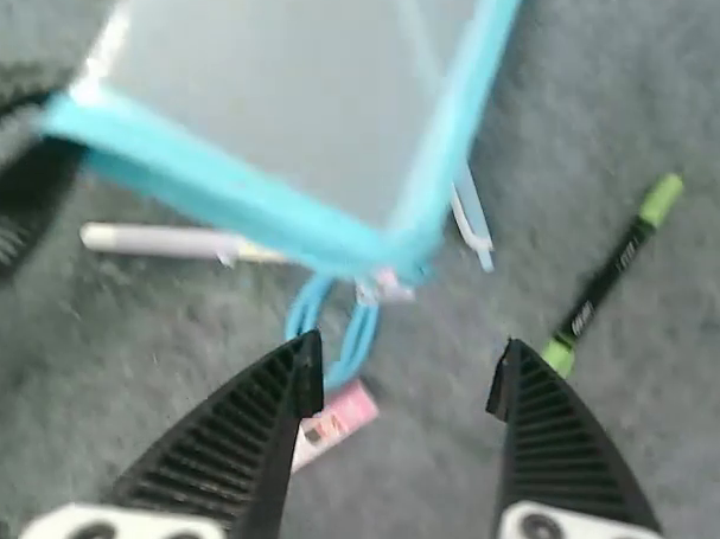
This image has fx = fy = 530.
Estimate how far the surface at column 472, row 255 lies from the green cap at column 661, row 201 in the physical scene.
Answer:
Estimated: 3.8 in.
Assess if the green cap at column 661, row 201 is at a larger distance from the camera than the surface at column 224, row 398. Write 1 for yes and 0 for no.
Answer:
1
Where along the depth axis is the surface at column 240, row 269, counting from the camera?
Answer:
10.3 in.
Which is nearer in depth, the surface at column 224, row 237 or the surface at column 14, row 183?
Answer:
The surface at column 14, row 183, by the look of it.
